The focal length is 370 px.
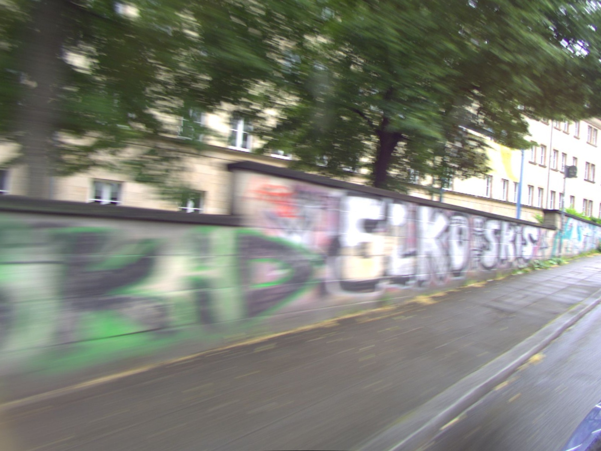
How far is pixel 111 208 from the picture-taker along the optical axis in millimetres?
2923

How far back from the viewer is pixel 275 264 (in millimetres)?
4116

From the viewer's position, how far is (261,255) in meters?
3.98

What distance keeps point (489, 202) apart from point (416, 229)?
2650cm

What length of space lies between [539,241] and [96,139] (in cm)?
1218

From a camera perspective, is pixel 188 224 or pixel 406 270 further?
pixel 406 270

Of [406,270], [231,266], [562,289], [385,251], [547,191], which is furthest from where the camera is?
[547,191]

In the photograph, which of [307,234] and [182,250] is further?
[307,234]

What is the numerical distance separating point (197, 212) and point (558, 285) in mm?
8126

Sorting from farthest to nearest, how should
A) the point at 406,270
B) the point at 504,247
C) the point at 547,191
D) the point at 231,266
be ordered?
the point at 547,191, the point at 504,247, the point at 406,270, the point at 231,266

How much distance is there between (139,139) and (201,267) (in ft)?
6.38

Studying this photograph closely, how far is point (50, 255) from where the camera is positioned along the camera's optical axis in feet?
8.79

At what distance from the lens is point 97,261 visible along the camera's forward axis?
9.56 ft

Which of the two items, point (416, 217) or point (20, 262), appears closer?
point (20, 262)

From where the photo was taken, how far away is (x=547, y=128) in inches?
1327

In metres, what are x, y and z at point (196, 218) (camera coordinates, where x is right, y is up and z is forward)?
(-0.95, 0.06, 3.42)

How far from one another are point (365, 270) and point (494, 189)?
2861 centimetres

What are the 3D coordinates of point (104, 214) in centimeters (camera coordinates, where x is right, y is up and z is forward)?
(-151, 8, 290)

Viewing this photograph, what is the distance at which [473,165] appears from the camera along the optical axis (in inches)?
333

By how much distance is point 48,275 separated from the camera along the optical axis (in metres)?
2.70

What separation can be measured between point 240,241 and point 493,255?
6827mm

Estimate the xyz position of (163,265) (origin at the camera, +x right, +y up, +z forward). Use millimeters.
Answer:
(-1180, -332, 3243)

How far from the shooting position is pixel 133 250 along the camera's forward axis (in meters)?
3.09
